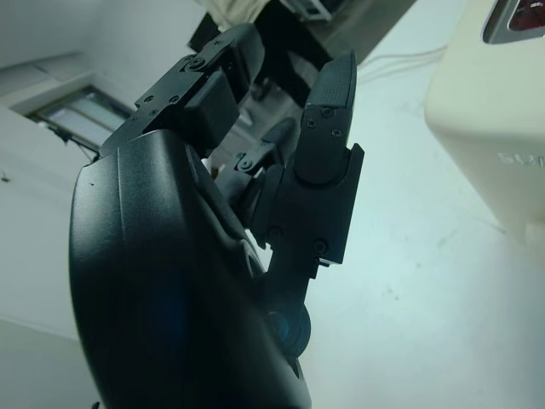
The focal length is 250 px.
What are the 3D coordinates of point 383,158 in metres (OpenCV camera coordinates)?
(0.146, -0.048, 0.314)

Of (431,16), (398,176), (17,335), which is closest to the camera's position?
(398,176)

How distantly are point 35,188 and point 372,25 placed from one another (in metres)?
2.957

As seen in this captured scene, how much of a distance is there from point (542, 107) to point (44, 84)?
4.297 metres

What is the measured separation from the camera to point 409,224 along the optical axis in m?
0.255

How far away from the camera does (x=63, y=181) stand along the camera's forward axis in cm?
234.5

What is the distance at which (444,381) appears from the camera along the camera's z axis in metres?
0.185

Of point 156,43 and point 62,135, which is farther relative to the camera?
point 156,43

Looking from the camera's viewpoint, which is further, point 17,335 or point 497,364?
point 17,335

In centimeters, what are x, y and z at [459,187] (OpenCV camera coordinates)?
(18.0, -0.9, 23.5)

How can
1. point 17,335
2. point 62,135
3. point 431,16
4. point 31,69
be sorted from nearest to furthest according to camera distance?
point 431,16 → point 17,335 → point 62,135 → point 31,69

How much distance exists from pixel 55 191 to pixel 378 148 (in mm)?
2785

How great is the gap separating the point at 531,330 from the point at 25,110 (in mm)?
4095

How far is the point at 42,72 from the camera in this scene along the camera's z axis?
314.7 centimetres

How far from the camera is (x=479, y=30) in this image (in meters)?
0.124

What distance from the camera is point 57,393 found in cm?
138.0

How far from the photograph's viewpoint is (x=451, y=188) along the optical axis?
240mm

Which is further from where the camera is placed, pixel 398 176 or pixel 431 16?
pixel 431 16

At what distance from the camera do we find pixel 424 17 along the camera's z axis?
0.370 metres

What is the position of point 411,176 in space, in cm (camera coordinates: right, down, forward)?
(15.9, -2.3, 27.5)

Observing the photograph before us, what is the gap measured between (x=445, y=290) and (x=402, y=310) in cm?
4.0

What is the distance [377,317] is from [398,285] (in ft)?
0.119

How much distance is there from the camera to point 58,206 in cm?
216.2
